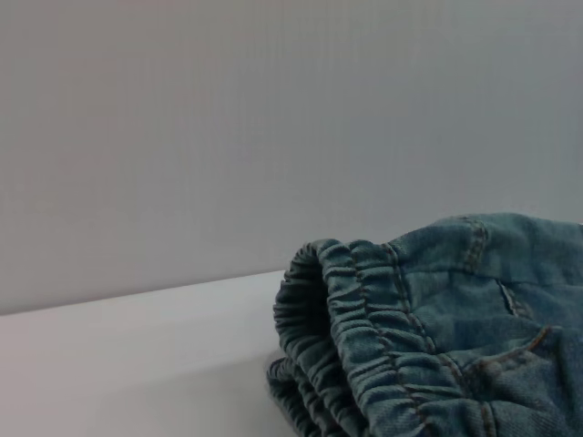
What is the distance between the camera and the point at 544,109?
384mm

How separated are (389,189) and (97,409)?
22.1cm

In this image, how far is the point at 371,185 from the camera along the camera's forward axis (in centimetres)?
36.6

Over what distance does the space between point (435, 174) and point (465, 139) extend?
0.029 m

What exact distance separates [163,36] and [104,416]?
0.187 meters

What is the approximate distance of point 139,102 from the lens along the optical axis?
0.294m

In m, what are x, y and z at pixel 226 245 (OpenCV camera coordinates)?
(-0.037, 0.015, 0.352)

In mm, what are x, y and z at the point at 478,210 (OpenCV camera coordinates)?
(141, -8, 407)

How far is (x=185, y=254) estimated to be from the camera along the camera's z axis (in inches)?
13.63

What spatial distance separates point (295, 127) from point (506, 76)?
145 mm

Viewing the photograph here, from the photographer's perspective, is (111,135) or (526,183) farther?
(526,183)

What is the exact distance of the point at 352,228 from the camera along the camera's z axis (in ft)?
1.241

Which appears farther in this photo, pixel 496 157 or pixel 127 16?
pixel 496 157

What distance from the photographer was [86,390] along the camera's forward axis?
276 mm

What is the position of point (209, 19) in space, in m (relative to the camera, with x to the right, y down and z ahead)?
(-0.039, -0.103, 0.286)

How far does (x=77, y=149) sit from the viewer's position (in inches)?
11.61

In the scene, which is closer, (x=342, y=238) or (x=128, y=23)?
(x=128, y=23)

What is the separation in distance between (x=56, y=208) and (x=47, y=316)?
0.070 meters

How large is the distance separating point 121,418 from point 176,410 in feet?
0.081

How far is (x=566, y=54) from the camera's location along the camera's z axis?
14.51 inches

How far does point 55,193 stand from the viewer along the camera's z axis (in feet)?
0.991
